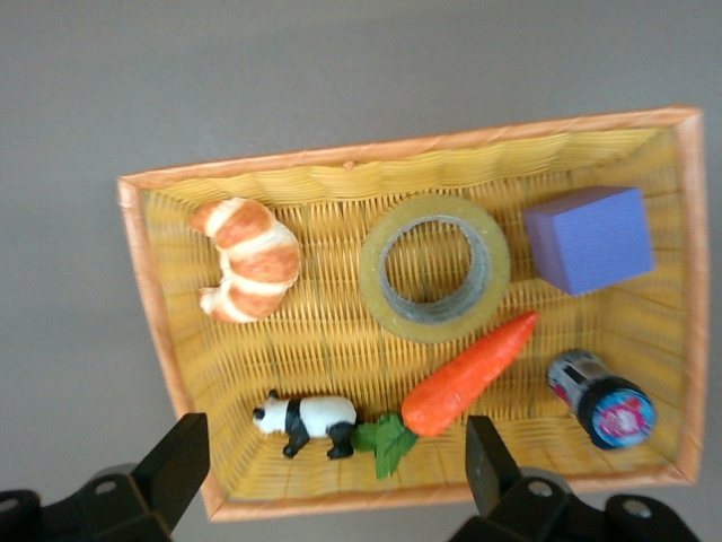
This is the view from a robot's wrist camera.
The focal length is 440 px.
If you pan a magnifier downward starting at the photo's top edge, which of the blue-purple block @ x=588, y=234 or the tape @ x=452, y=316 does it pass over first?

The blue-purple block

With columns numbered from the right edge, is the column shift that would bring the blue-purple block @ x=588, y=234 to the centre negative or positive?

Positive

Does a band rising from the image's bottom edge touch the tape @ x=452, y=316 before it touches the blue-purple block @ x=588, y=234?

Yes

